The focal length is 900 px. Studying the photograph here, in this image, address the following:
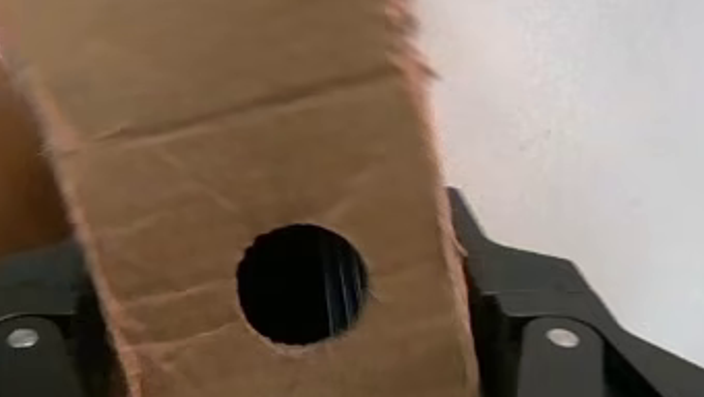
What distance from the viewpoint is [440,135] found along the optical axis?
382 millimetres

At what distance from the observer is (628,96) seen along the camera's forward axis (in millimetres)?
386

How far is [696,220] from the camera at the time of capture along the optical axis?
1.353 feet

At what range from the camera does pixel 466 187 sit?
39.3 cm

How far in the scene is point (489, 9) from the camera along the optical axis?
0.365 metres

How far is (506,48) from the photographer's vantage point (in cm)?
37.2

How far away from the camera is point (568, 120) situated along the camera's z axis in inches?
15.24

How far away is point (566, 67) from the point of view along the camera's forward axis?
378 mm

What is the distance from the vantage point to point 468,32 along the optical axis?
368mm
